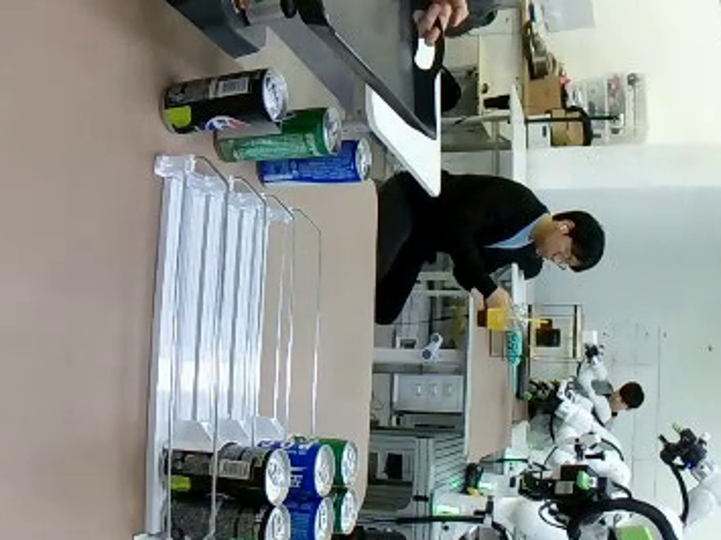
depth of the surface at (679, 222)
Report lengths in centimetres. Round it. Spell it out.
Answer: Four hundred forty-one centimetres.
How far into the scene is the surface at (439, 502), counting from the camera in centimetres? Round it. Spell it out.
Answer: Two hundred sixty-three centimetres.
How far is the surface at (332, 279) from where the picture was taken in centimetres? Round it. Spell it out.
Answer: One hundred ten centimetres.
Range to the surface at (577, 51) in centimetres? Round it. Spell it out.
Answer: Five hundred twenty-five centimetres.
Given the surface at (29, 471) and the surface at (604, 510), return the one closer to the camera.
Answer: The surface at (29, 471).
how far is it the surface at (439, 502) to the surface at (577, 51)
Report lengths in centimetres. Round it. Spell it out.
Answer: Three hundred eighty-seven centimetres.
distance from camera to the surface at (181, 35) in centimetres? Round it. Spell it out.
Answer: Seventy-one centimetres.
